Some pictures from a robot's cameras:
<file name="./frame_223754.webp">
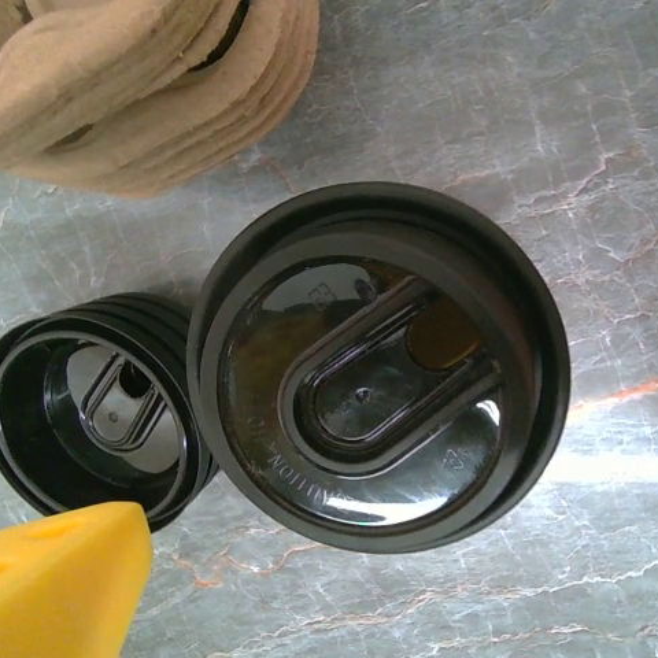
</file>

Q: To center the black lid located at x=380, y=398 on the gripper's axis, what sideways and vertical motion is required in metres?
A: 0.007 meters to the left, 0.009 meters up
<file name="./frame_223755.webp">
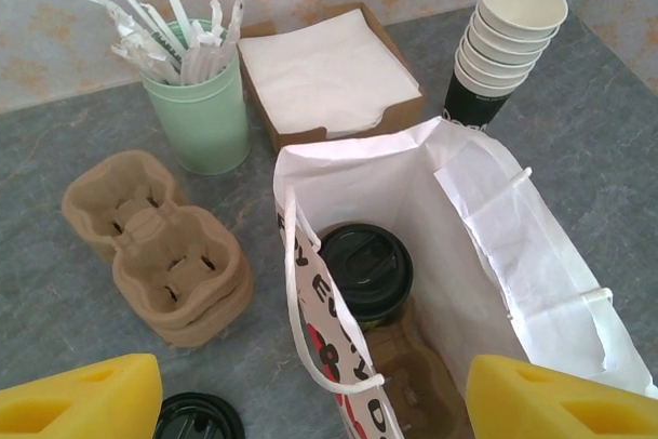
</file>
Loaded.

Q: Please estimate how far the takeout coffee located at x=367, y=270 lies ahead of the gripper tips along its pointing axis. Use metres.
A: 0.234 meters
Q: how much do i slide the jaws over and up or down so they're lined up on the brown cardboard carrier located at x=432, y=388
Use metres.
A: 0.115 meters to the right, 0.251 meters down
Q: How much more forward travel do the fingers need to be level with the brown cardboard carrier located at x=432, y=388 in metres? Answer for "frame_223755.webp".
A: 0.225 meters
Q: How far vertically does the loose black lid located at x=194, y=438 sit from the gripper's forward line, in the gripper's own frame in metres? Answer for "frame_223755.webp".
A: 0.269 meters down
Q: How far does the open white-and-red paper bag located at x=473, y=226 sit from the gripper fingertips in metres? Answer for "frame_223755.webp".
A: 0.221 meters
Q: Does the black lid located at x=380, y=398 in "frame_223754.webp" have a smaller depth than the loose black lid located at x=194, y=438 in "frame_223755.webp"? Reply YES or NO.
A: YES
